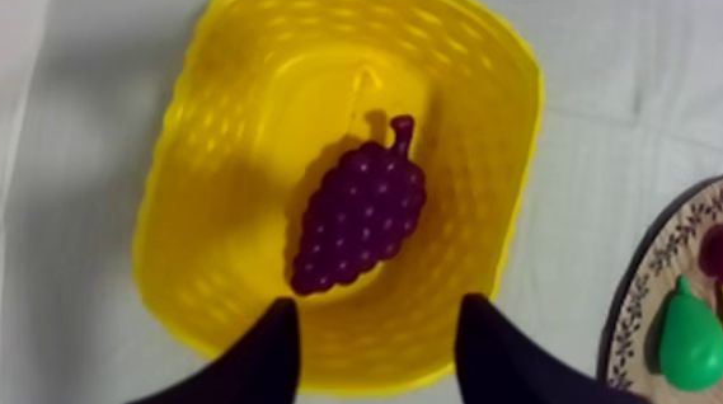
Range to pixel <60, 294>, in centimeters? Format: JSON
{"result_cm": 35.2}
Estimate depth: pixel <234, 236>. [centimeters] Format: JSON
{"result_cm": 33.9}
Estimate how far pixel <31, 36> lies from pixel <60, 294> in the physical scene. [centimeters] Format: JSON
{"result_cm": 22.7}
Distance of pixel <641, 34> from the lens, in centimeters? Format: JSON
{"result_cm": 36.7}
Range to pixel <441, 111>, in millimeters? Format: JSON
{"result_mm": 353}
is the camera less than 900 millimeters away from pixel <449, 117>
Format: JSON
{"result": true}
